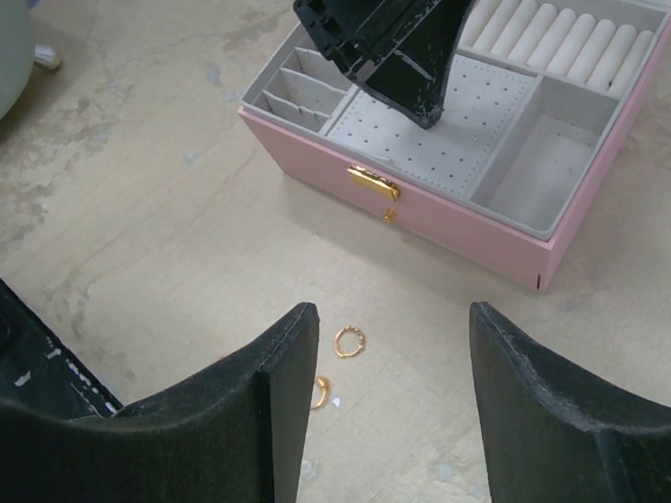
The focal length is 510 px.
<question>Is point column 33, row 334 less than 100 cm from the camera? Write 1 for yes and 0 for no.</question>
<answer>1</answer>
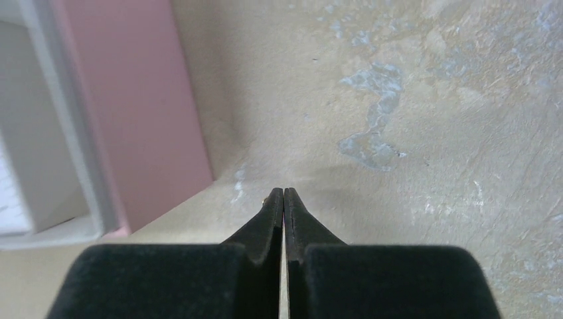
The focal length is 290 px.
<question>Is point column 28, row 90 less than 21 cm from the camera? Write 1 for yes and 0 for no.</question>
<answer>1</answer>
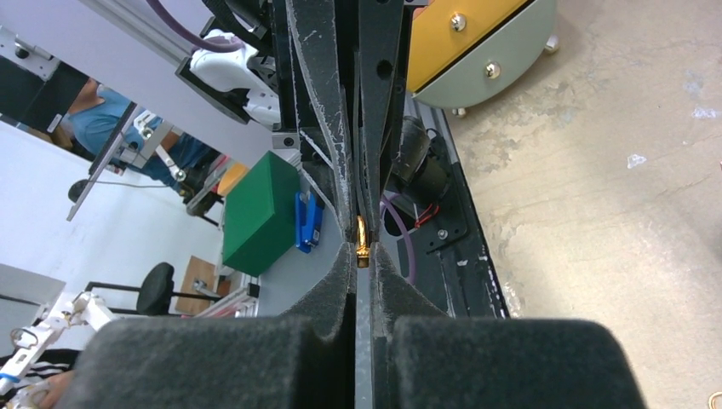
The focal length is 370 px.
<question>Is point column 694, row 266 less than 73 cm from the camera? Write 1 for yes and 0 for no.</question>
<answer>1</answer>
